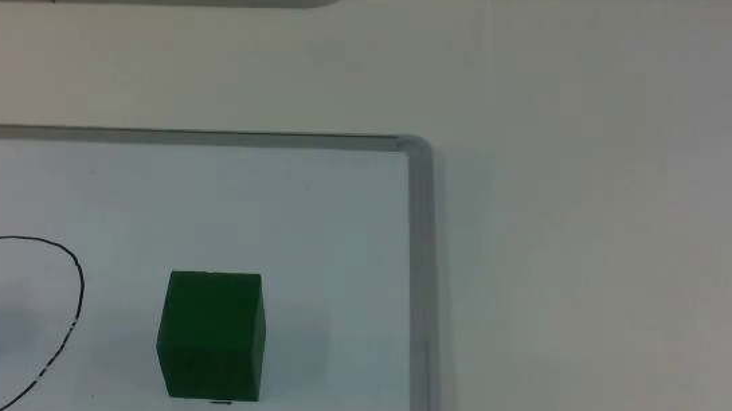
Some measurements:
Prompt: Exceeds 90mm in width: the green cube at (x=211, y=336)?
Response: No

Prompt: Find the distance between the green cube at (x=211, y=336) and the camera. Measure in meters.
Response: 0.398

